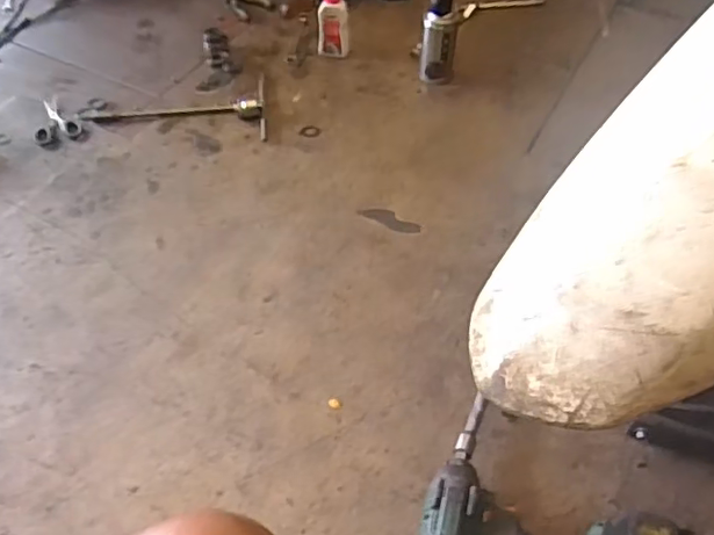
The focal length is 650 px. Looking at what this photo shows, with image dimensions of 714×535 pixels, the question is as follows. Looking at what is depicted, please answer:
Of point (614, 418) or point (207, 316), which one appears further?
point (207, 316)

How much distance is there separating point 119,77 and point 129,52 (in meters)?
0.089

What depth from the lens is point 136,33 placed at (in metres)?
1.411

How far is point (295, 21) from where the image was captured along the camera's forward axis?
56.52 inches

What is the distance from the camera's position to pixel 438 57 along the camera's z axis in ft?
4.185

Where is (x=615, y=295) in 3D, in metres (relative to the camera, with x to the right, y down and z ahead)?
(0.086, 0.009, 0.217)

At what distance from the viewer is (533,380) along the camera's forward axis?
0.761 ft

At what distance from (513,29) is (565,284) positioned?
4.570 feet

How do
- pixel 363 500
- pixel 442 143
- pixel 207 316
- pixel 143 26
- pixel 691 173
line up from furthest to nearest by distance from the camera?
pixel 143 26, pixel 442 143, pixel 207 316, pixel 363 500, pixel 691 173

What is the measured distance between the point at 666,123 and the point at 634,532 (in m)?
0.537

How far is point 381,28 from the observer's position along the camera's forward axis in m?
1.414

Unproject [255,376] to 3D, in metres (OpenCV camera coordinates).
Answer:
(-0.131, 0.142, 0.845)

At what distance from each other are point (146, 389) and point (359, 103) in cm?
68.5

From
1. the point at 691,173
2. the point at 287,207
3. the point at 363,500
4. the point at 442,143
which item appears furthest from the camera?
the point at 442,143

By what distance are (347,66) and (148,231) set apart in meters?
0.571

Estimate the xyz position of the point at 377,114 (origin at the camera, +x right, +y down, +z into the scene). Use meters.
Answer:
(0.039, -0.288, 1.236)

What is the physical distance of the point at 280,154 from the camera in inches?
45.38

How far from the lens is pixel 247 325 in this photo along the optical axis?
0.899 meters

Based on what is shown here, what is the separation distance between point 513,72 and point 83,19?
0.939 meters

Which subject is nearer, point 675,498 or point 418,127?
point 675,498

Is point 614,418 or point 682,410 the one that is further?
point 682,410

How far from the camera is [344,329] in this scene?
0.892 meters

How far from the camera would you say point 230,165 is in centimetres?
113.3
